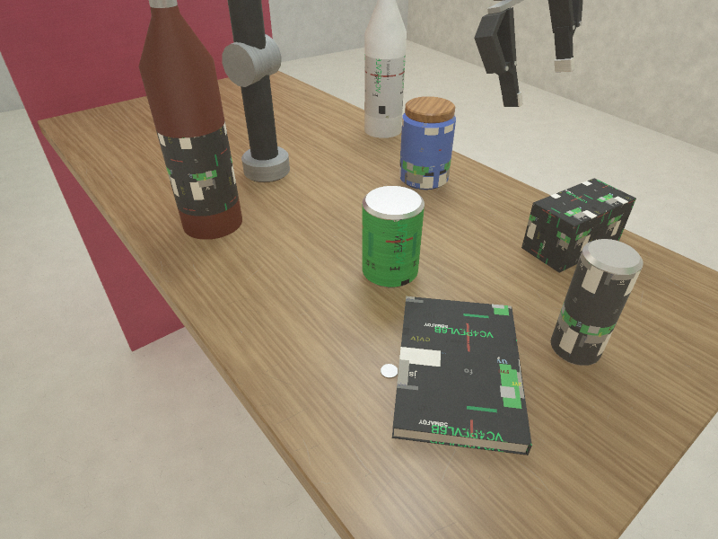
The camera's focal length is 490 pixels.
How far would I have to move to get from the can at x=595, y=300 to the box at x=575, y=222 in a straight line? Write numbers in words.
seventeen centimetres
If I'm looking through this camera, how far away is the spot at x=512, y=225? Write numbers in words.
seventy-three centimetres
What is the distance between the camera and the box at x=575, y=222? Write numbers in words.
sixty-one centimetres
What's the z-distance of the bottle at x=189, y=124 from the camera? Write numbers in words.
sixty centimetres
